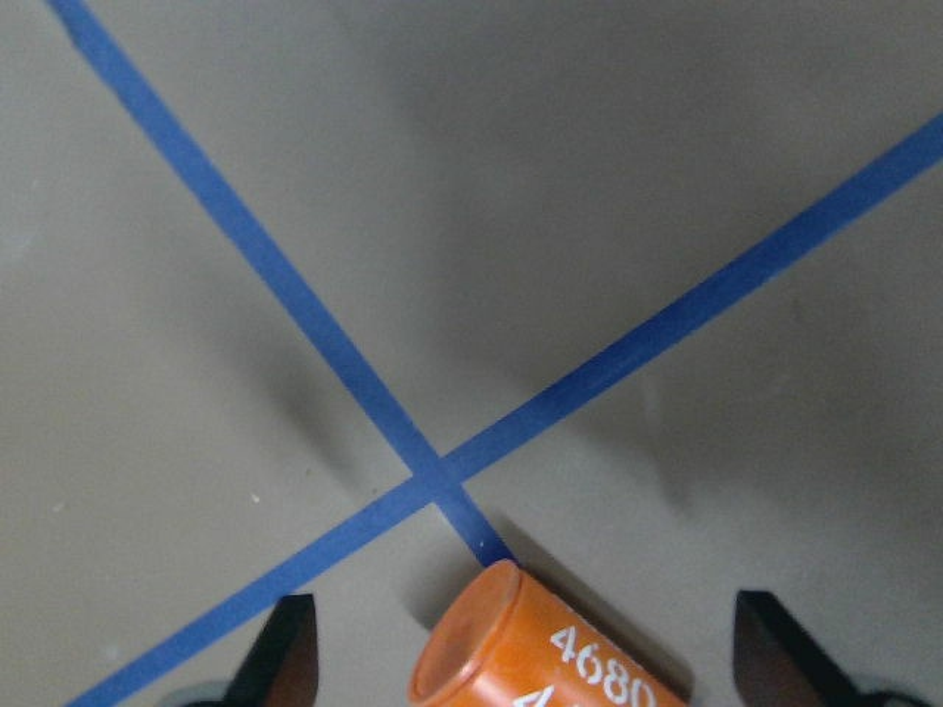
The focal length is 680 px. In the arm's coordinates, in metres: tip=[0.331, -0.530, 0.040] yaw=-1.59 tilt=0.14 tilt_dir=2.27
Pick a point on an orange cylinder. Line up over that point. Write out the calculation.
Orange cylinder: at (538, 654)
Going straight down, the gripper lands at: (531, 525)
Error right in the image: about 0.002 m
Error up in the image: about -0.018 m
Image right, in the arm's axes = (cos(yaw), sin(yaw)) = (cos(-1.59), sin(-1.59)) = (-0.019, -1.000)
Image up, in the arm's axes = (-sin(yaw), cos(yaw)) = (1.000, -0.019)
Move = error right * image right + error up * image up = 0.002 * (-0.019, -1.000) + (-0.018) * (1.000, -0.019) = (-0.018, -0.002) m
Goal = tip + move = (0.331, -0.530) + (-0.018, -0.002) = (0.313, -0.532) m
Distance to move = sqrt((-0.018)^2 + (-0.002)^2) = 0.018 m
Lined up before moving (within 0.02 m)? 0.018 < 0.02, so yes
